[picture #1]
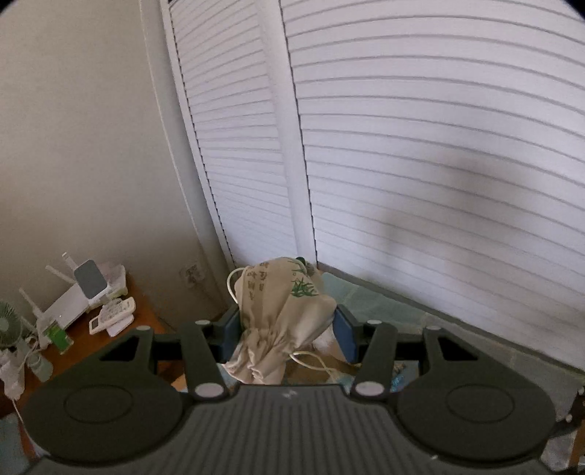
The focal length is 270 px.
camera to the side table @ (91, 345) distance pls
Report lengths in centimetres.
46.1 cm.
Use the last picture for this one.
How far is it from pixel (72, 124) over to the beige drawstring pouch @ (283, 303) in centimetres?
74.7 cm.
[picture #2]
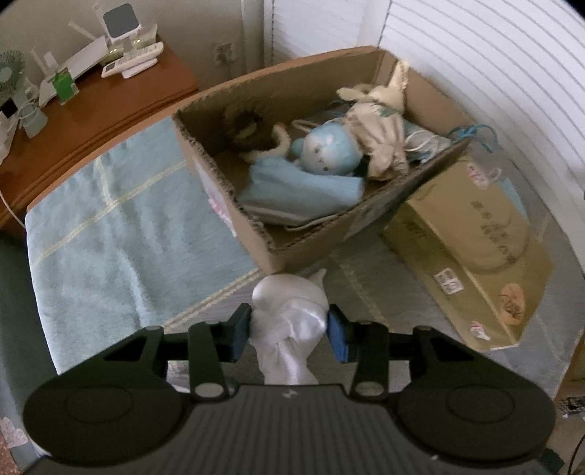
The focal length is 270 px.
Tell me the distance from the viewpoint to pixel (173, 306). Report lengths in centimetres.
18.7 cm.
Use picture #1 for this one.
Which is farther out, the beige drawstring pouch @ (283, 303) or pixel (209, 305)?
Pixel (209, 305).
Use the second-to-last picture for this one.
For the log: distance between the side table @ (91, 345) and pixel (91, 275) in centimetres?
15.8 cm.
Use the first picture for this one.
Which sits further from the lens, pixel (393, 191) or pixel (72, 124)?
Pixel (72, 124).
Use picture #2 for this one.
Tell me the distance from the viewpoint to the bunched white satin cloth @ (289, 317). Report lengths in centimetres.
12.8 cm.
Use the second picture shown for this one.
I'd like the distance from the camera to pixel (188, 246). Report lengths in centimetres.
20.5 cm.
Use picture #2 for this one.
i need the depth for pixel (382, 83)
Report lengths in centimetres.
25.2 cm.
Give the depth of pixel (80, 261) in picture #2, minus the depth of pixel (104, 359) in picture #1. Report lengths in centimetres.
12.9 cm.
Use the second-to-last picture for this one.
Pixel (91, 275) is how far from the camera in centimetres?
47.6 cm.
